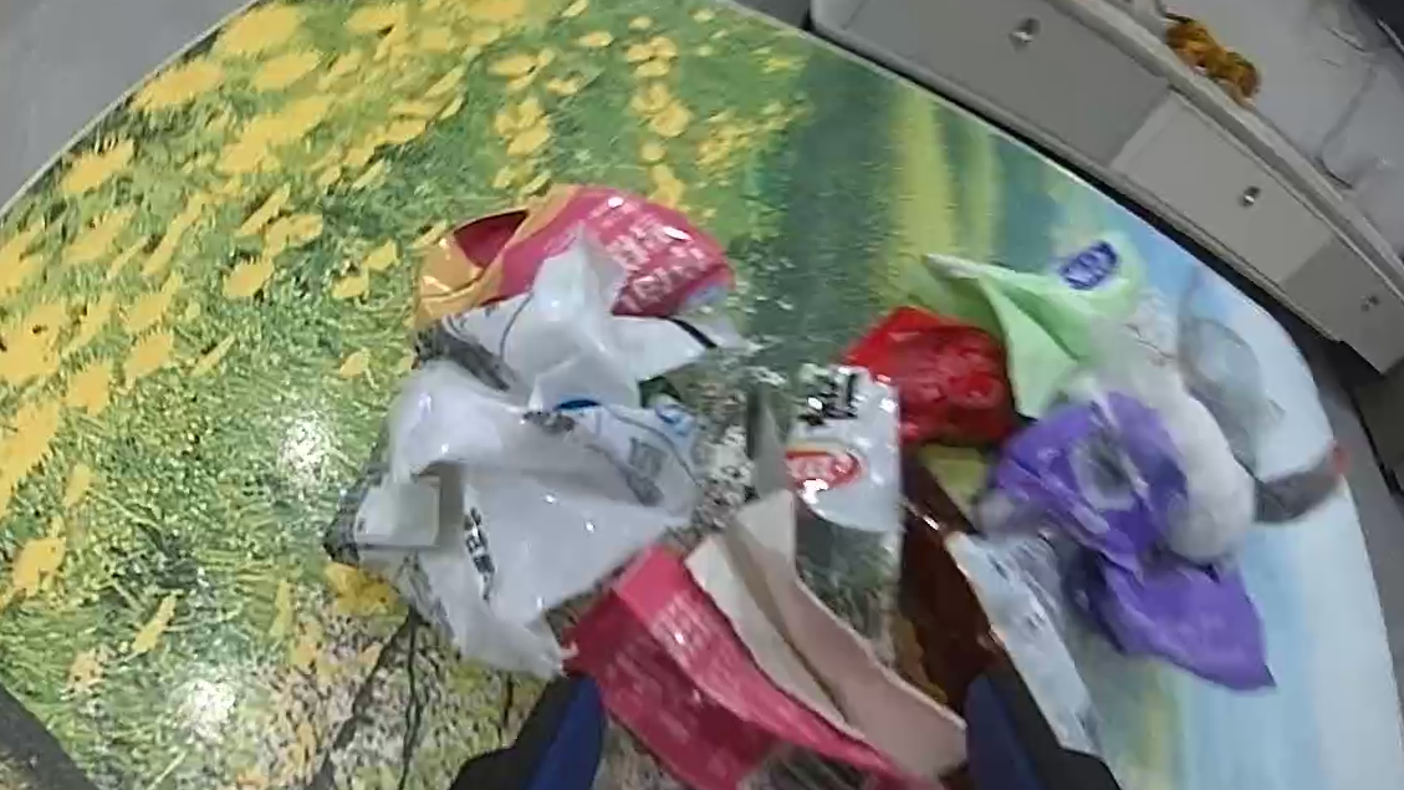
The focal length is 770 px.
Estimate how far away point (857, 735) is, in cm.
12.6
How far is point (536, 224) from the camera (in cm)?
15.7
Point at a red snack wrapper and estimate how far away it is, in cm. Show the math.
Position in the image: (944, 366)
Edge pixels: (893, 311), (989, 444)
Size in pixels = sqrt((989 - 893)^2 + (444 - 311)^2) = 164 px
Actual size ≈ 4.6 cm
Depth = focal length * actual size / size in pixels = 770 * 4.6 / 164 = 21.6 cm
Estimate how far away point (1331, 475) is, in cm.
22.2
